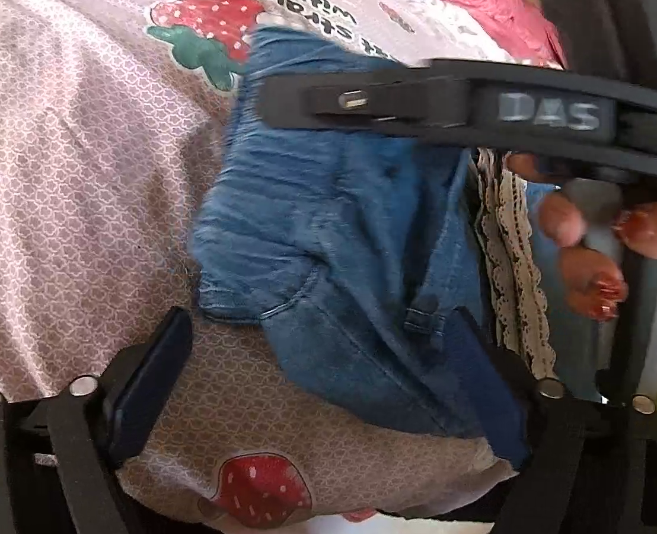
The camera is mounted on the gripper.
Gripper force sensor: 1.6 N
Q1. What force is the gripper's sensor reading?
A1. The gripper's force sensor reads 1.6 N.

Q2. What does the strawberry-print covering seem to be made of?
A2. It seems to be made of soft woven fabric.

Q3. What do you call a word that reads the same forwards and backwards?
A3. It is called a palindrome.

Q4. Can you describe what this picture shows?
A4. A black gripper marked DAS is held over a folded blue denim garment on pale pink fabric printed with strawberries, with a person's fingers visible at the right.

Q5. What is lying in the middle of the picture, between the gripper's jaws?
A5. It is a crumpled blue denim garment.

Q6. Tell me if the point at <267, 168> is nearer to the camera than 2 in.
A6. nope

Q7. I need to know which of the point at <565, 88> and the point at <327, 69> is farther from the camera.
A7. the point at <327, 69>

